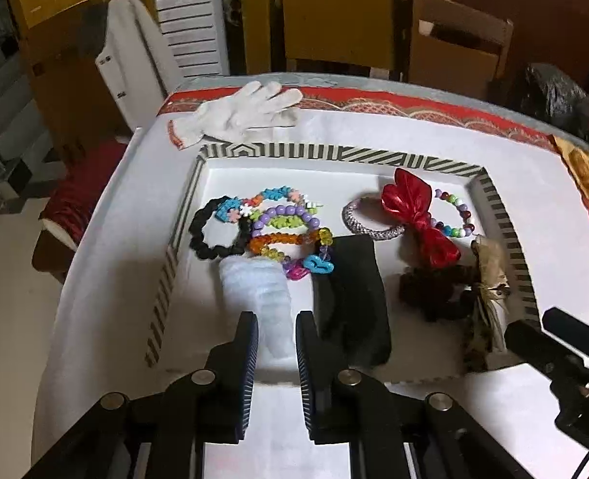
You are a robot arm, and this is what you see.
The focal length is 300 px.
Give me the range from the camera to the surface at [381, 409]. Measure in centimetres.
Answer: 6.2 centimetres.
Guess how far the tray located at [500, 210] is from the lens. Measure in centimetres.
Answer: Around 27.2 centimetres.
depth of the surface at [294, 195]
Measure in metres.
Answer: Depth: 0.293 metres.
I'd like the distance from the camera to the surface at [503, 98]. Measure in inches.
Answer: Somewhere near 28.2 inches.
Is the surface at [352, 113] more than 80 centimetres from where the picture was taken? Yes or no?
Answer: No
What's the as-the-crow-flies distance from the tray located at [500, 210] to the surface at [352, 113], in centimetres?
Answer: Around 24.6 centimetres, point to point.
